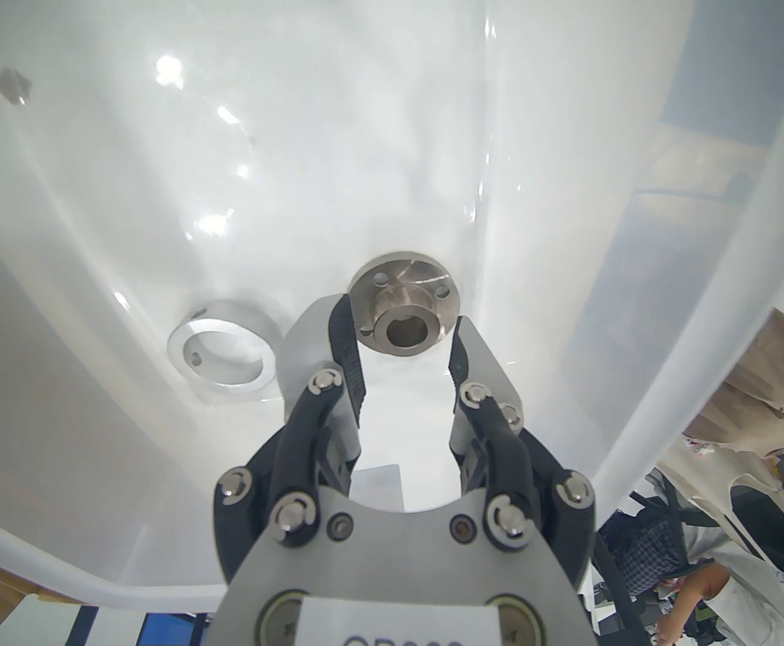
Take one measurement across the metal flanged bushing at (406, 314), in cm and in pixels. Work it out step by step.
Real span: about 5.1 cm
Endpoints: (396, 253), (414, 355)
Span in pixels = sqrt((414 - 396)^2 + (355 - 253)^2) = 104 px
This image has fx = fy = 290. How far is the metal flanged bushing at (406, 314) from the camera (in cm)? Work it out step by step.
Distance = focal length * real span / span in pixels = 290 * 5.1 / 104 = 14.2 cm
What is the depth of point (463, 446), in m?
0.09
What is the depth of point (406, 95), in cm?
10.2
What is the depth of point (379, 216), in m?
0.13
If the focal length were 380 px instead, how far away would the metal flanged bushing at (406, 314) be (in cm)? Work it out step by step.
Distance = focal length * real span / span in pixels = 380 * 5.1 / 104 = 18.6 cm
